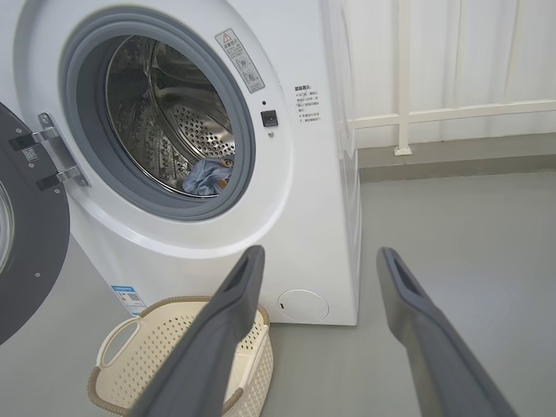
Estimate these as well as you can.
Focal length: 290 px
Between pixel 141,30 and pixel 405,193, which is at greater depth?
pixel 405,193
camera to pixel 525,156 longer than camera to pixel 312,231?
yes
Please determine how far apart pixel 491,91 and pixel 525,156 are. Measure in cm. Roughly is fine. Just the number.
28
What's the depth to pixel 491,91 in cm? Roughly is fine. Just the number.
99
how far away is pixel 503,226 from the camera in this shot
Measure in cm. Roughly is fine. Just the number.
76
How far away does pixel 313,183 sit from the point where this was shot in cm? Roughly is fine. Just the number.
42
In three-dimensional space, how far apart are pixel 313,183 and pixel 503,226 in cm? Roughly is fine. Just the number.
70
